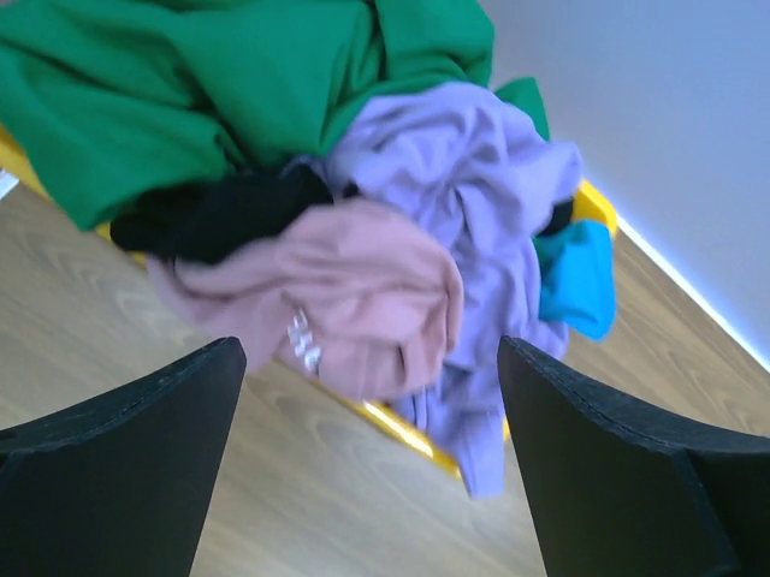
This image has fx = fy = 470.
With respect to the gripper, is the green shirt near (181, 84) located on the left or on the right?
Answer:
left
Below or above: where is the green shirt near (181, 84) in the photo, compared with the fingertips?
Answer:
above
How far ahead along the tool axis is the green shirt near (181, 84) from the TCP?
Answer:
about 0.137 metres
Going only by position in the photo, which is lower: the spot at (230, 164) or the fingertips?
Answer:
the fingertips
